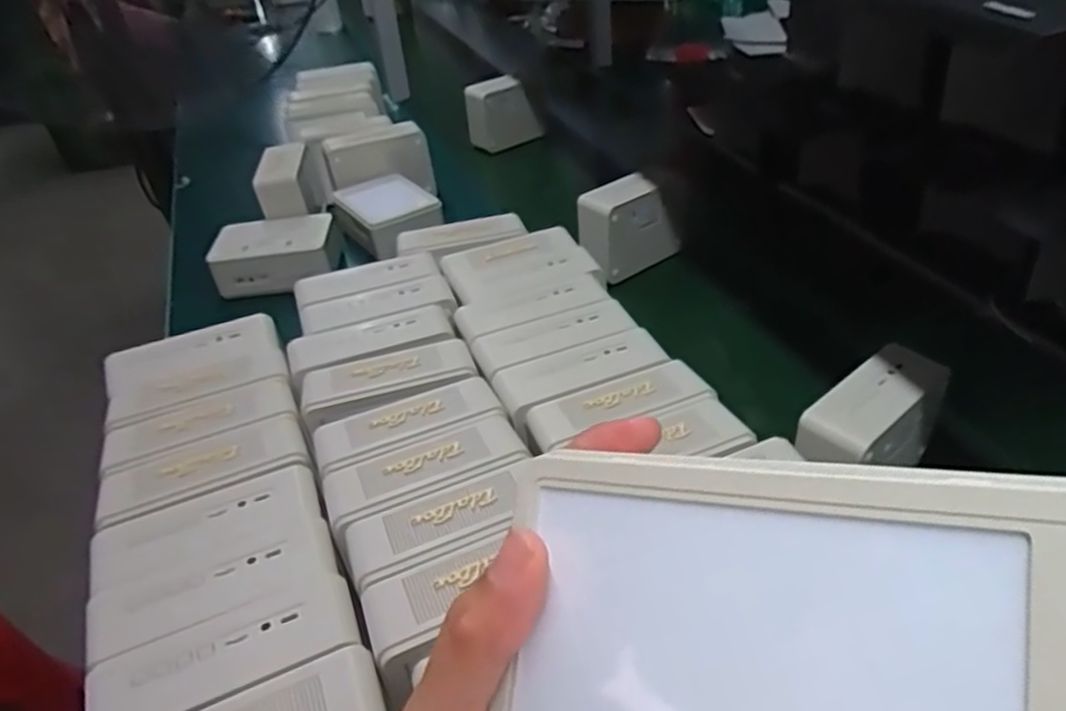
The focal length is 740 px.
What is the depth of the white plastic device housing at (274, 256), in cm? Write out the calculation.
Edge pixels: (205, 260), (343, 243)
True size ≈ 17.6 cm
Apparent size = √((343 − 205)² + (260 − 243)²) = 139 px
Distance = focal length × true size / apparent size = 740 × 17.6 / 139 = 93.7 cm
